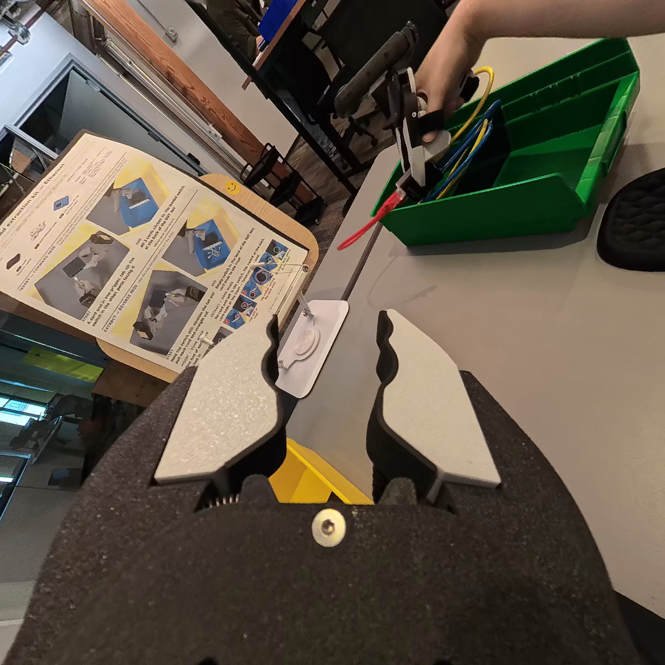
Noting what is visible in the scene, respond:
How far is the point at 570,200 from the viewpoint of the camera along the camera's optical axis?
304 mm

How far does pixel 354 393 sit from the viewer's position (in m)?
0.469

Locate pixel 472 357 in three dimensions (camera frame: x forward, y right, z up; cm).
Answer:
(36.3, 18.2, -3.3)

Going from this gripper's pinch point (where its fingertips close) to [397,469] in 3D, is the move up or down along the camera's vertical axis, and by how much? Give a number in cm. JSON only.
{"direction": "down", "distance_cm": 4.3}

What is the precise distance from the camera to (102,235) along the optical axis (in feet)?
1.359

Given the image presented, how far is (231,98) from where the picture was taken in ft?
14.052

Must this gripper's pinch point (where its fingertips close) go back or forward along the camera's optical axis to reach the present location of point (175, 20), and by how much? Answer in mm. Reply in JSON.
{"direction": "forward", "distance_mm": 3651}

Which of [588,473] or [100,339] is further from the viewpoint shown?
[100,339]

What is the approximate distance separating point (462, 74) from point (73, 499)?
571.8 cm

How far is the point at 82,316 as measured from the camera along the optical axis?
0.394 meters

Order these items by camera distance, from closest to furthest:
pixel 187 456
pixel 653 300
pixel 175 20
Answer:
pixel 187 456 → pixel 653 300 → pixel 175 20

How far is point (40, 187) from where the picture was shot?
440mm

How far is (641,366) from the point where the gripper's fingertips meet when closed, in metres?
0.306

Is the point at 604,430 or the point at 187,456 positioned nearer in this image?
the point at 187,456

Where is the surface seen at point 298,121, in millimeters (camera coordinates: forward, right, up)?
(1797, -222, 1357)

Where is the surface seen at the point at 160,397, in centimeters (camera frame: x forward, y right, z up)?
(7.9, -4.9, -1.9)

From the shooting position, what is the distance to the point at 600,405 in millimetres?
261

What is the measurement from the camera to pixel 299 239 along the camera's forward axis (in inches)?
19.99

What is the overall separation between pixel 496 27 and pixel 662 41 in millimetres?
302

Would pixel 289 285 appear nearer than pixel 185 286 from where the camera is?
No

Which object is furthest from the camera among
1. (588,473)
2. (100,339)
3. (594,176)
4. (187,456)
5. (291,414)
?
(291,414)

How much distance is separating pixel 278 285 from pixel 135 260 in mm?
213

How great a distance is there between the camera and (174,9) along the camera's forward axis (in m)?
3.777

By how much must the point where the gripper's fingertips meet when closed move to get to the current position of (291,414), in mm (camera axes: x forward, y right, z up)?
(409, -79, -170)

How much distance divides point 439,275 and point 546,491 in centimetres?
44.8

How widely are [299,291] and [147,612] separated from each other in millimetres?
460

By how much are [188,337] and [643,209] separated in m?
0.587
